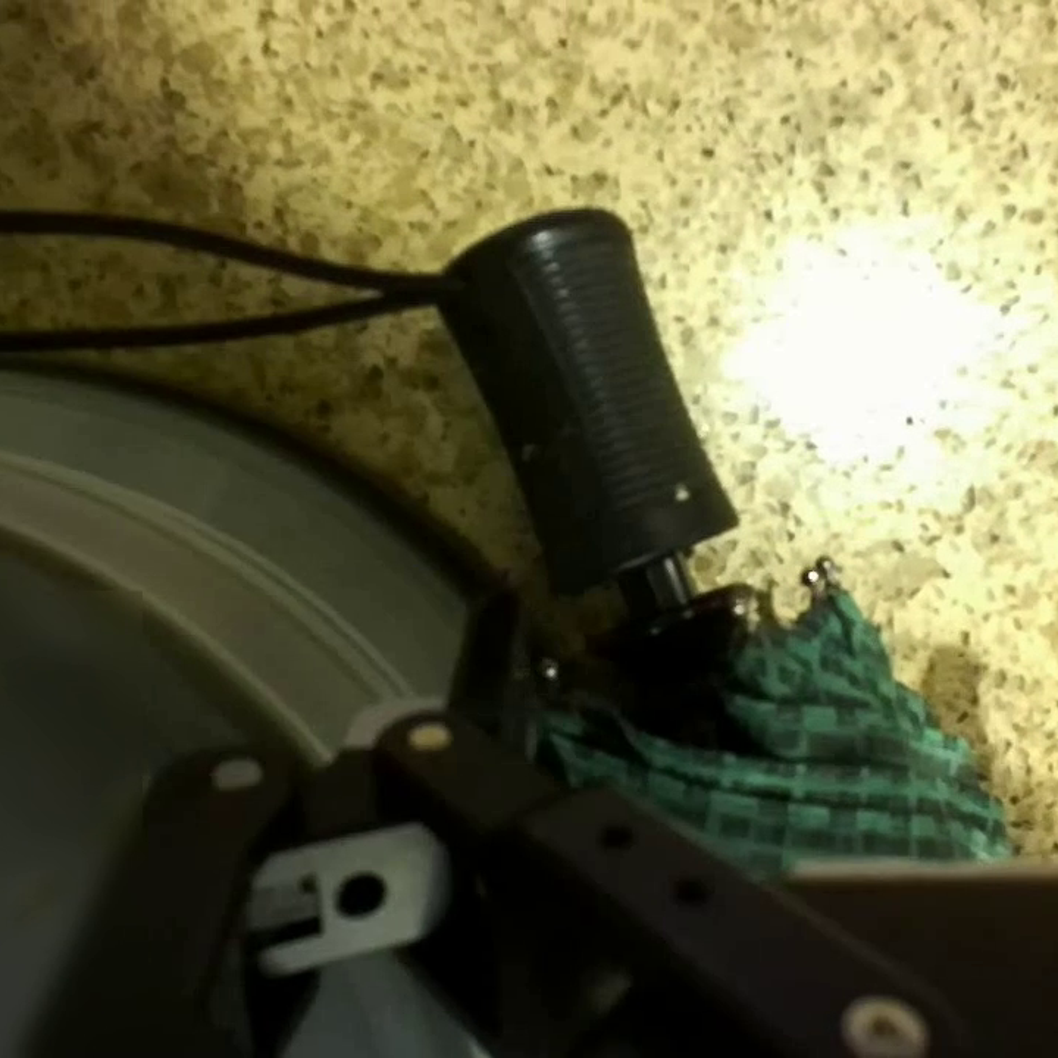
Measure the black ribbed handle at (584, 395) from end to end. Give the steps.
True size ≈ 5.7 cm
Endpoints: (516, 224), (650, 560)
Size in pixels = √((650 − 516)² + (560 − 224)²) = 362 px
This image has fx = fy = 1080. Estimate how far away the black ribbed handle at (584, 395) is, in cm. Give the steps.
Distance = focal length × true size / size in pixels = 1080 × 5.7 / 362 = 17.0 cm
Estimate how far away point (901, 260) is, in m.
0.21
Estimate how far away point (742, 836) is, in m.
0.17
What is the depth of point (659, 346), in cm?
17.9
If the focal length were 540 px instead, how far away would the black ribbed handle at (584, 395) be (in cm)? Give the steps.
Distance = focal length × true size / size in pixels = 540 × 5.7 / 362 = 8.5 cm
